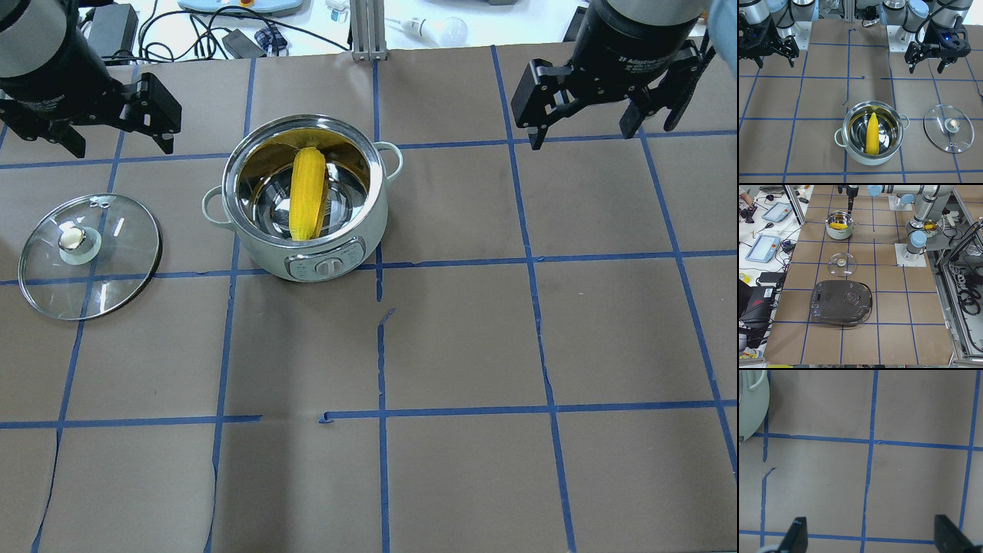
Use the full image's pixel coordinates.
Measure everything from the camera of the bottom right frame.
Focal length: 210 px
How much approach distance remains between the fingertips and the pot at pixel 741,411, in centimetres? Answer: 20.5
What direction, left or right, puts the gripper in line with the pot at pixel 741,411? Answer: left
